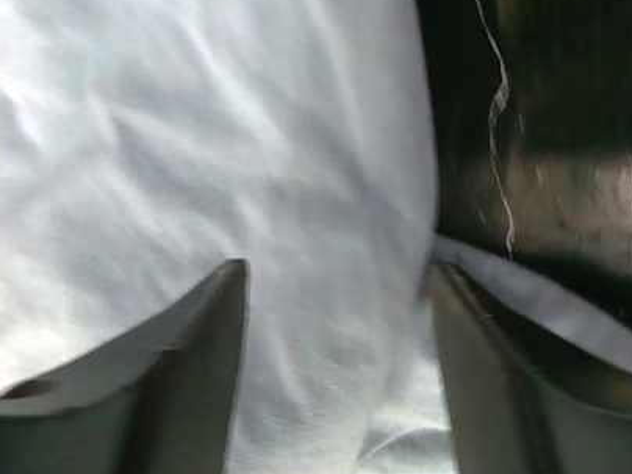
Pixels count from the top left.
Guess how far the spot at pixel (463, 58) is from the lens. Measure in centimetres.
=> The camera is 15.5 centimetres from the spot at pixel (463, 58).
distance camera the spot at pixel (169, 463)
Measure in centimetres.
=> It's about 8.6 centimetres away.
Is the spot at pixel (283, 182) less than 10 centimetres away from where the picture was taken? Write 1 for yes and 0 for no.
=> 0
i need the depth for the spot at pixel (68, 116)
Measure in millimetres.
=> The camera is 225 millimetres from the spot at pixel (68, 116).
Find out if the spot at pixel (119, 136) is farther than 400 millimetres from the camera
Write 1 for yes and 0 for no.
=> 0
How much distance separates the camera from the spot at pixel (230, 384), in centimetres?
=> Looks like 12.9 centimetres.
